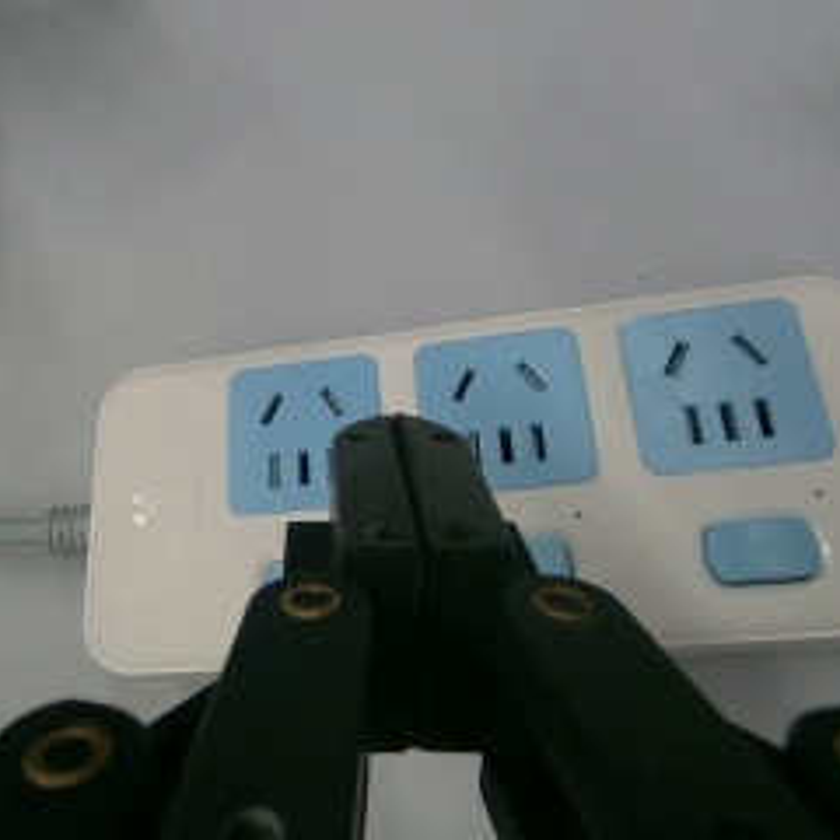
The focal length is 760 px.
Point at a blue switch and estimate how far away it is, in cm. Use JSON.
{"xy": [761, 551], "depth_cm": 13.5}
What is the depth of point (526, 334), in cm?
16.1
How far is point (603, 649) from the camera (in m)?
0.062
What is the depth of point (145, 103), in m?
0.257
